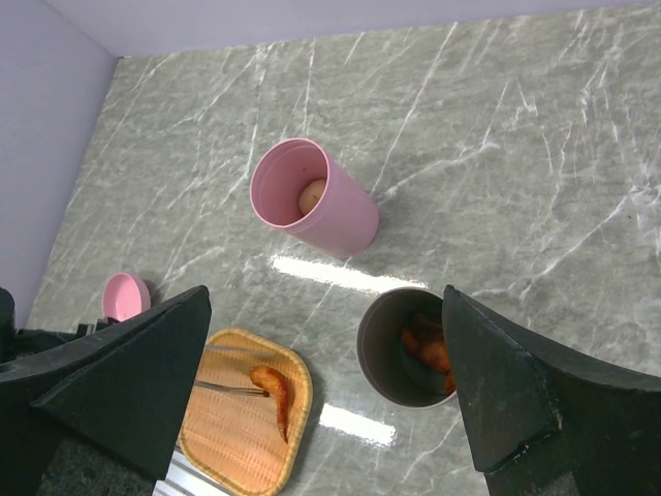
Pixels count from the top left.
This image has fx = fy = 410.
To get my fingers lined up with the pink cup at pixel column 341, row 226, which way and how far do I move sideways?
0.7 centimeters to the right.
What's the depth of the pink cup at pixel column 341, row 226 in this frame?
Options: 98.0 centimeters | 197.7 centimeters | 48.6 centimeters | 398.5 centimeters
48.6 centimeters
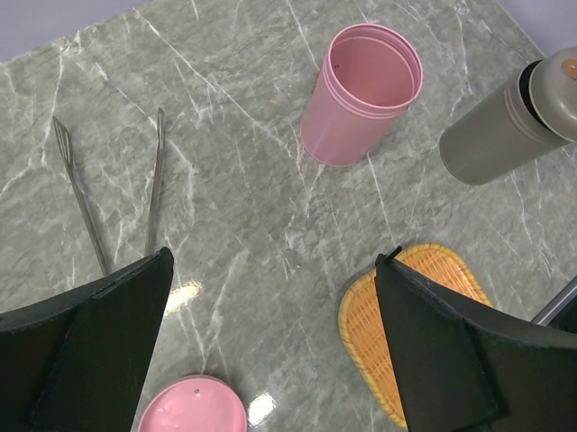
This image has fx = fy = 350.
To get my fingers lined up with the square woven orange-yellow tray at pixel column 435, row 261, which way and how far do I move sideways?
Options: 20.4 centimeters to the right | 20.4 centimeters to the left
20.4 centimeters to the right
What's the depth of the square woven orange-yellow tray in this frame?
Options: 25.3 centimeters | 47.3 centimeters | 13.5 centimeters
47.3 centimeters
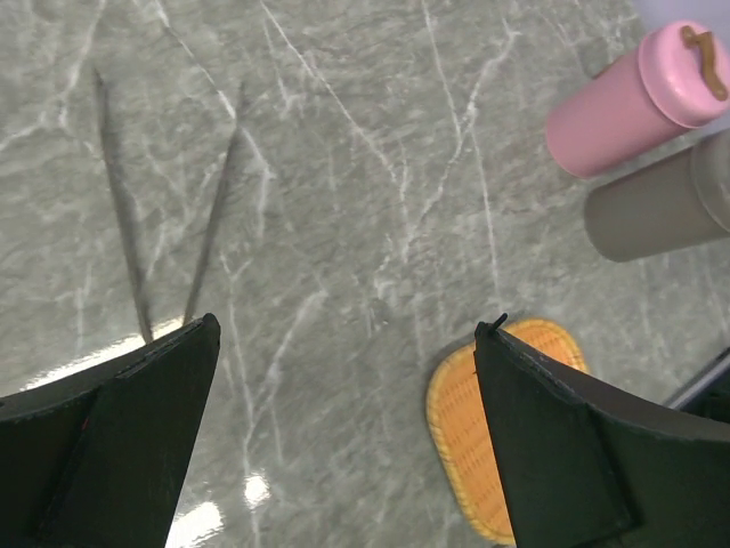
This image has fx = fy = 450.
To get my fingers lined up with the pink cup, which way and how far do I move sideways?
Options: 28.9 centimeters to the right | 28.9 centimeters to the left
28.9 centimeters to the right
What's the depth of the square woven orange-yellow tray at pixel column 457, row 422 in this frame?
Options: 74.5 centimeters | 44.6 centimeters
44.6 centimeters
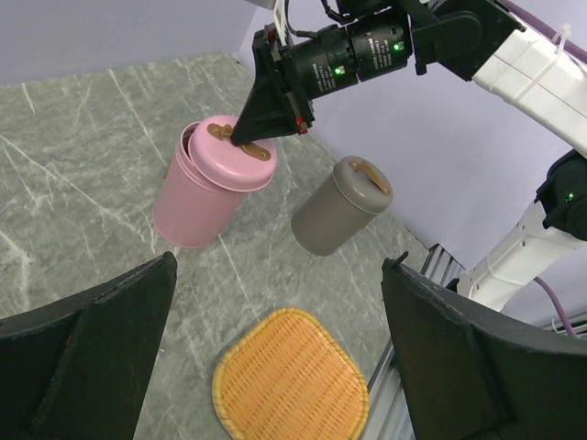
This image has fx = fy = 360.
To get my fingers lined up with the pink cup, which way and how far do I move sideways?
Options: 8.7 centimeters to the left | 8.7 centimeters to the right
8.7 centimeters to the left
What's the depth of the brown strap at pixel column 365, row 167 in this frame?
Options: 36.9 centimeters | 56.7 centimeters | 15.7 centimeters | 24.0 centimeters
56.7 centimeters
